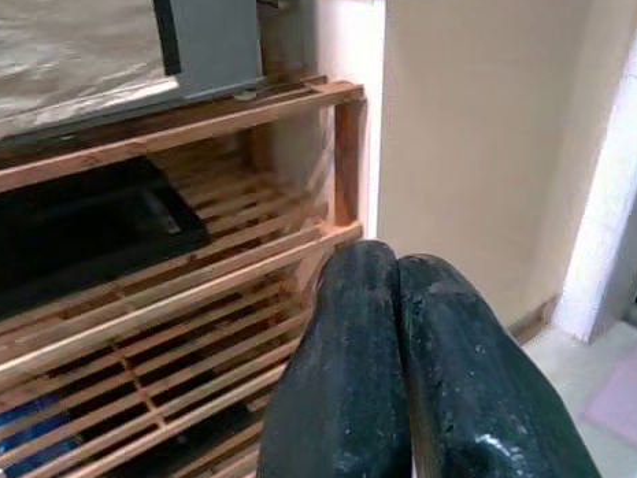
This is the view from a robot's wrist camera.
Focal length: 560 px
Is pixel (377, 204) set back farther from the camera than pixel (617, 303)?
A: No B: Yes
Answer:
A
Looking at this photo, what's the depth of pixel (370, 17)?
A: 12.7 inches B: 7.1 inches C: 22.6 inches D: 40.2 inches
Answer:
C
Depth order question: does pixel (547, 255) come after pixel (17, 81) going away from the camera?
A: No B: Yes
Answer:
B
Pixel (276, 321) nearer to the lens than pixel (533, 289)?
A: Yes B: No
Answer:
A
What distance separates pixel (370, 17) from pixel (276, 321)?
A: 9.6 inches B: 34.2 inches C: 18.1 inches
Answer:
C
